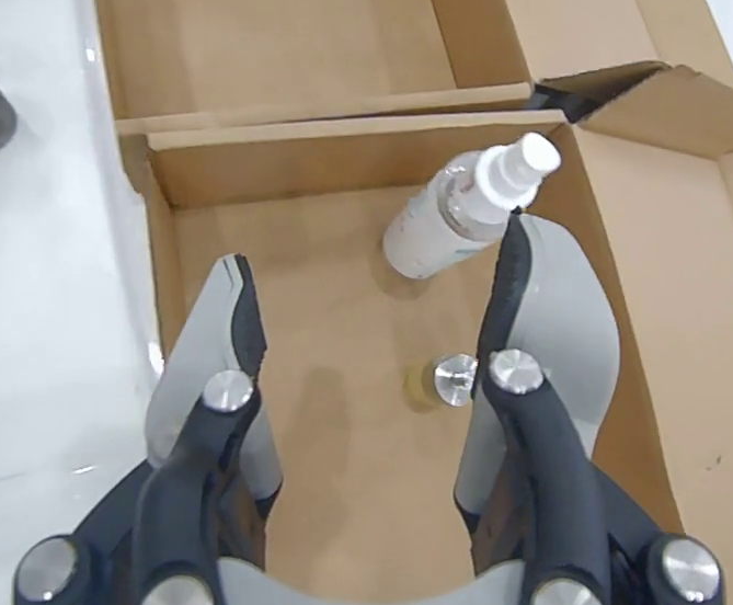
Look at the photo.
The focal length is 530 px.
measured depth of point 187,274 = 28.0cm
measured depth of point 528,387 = 8.7cm
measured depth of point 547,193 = 29.8cm
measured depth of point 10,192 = 27.2cm
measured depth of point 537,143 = 17.5cm
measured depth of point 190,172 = 24.8cm
